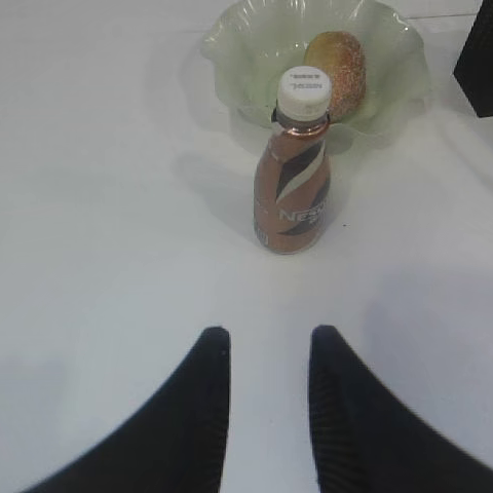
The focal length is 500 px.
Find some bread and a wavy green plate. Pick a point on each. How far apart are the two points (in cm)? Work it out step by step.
Bread: at (337, 62), depth ≈ 47.1 cm
Wavy green plate: at (230, 51), depth ≈ 50.3 cm
Difference in the image plane ≈ 10.3 cm
Depth difference = 50.3 − 47.1 = 3.2 cm
Distance = √(difference in the image plane² + depth difference²) = √(10.3² + 3.2²) = 10.8 cm
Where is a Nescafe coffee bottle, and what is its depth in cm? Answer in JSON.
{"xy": [294, 195], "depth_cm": 35.8}
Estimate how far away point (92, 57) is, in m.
0.558
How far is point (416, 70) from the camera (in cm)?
48.5
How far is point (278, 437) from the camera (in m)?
0.349
